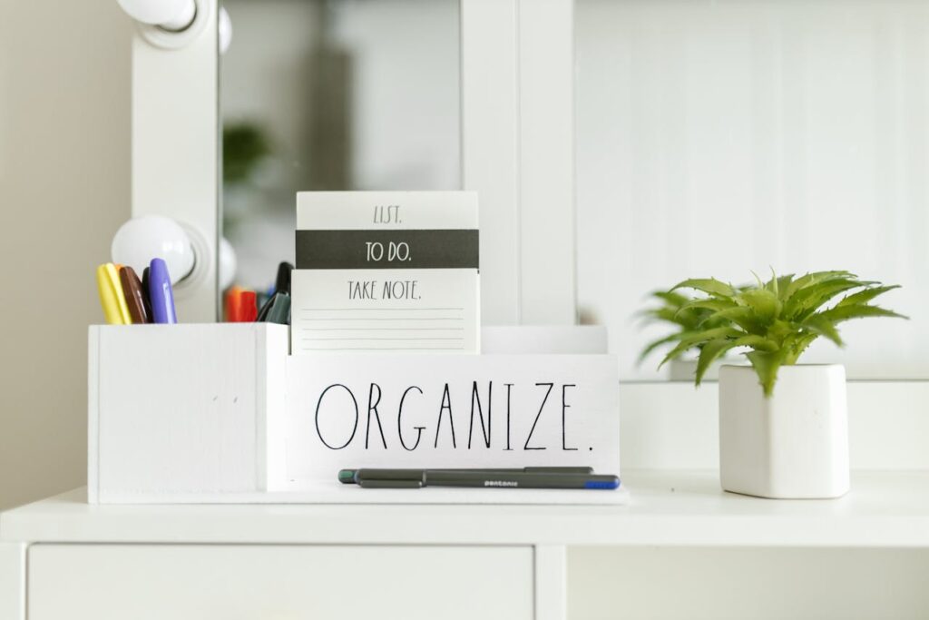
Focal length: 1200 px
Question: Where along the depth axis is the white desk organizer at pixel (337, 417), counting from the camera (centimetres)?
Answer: about 64.7 centimetres

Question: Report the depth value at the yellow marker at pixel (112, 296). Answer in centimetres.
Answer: about 61.6 centimetres

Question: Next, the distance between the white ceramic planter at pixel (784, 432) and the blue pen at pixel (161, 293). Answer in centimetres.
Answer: about 33.5 centimetres

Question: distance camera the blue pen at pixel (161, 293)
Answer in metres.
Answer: about 0.622 metres

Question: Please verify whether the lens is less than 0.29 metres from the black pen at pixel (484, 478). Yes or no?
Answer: no

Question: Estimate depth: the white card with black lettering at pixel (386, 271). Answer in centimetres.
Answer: about 66.2 centimetres

